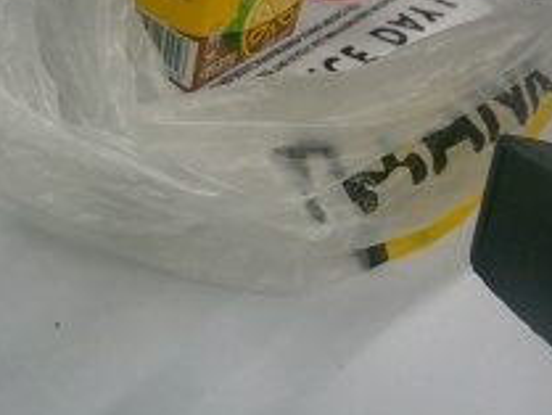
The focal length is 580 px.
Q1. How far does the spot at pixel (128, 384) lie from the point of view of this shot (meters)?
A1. 0.135

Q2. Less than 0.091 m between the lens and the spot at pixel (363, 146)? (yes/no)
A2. No.

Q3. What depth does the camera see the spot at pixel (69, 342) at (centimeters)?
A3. 13.7

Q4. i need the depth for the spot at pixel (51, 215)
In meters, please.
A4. 0.142

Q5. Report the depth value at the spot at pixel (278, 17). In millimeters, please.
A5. 223

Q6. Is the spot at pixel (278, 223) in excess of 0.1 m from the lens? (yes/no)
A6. Yes.

